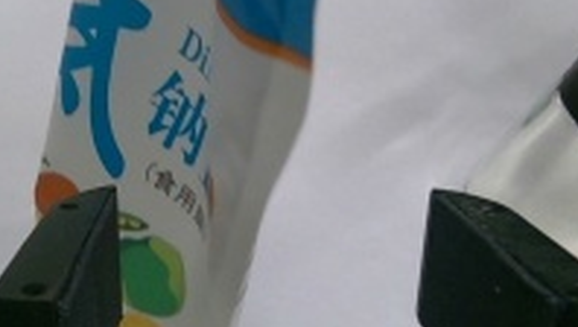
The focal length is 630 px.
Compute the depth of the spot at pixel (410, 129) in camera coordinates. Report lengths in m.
0.312 m
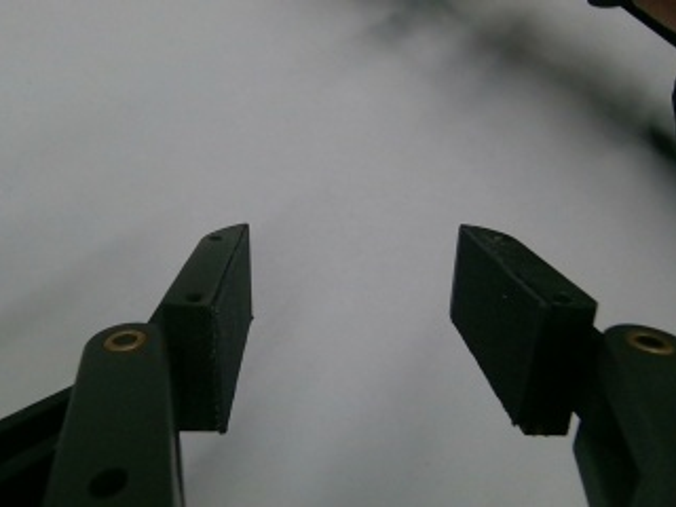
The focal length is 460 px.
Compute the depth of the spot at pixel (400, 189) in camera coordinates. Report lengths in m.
0.210 m
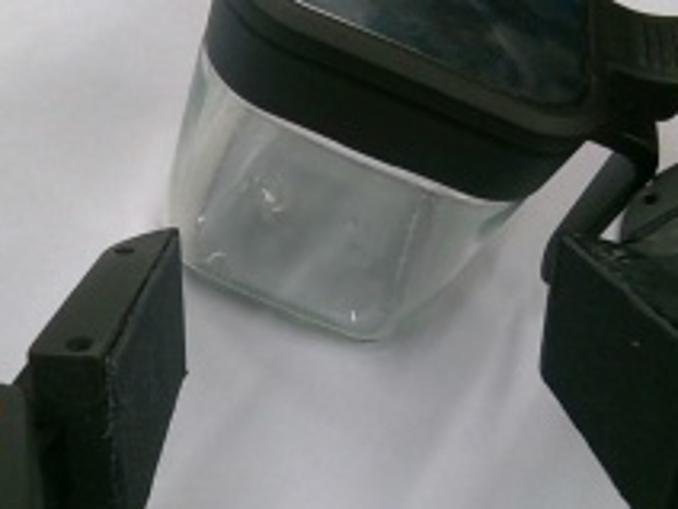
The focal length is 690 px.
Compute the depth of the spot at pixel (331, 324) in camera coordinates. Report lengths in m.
0.180 m
